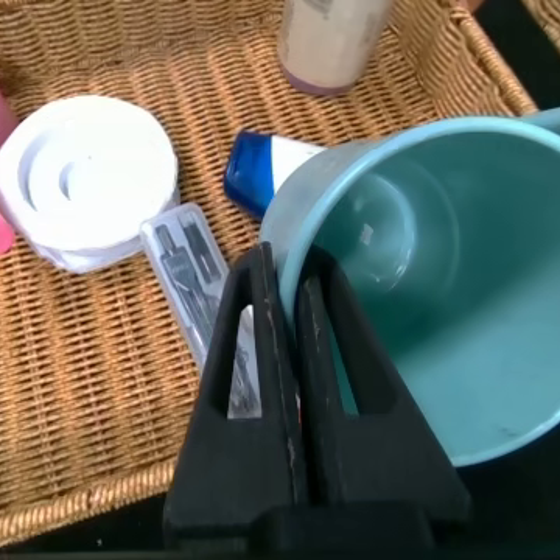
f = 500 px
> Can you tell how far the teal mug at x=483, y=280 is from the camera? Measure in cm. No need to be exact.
About 16 centimeters from the camera.
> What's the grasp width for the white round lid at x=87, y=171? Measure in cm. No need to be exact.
Probably around 10 centimeters.
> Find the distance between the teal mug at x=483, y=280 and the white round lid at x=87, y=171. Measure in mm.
It's about 225 millimeters.
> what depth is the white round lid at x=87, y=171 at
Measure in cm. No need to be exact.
Its depth is about 30 centimeters.
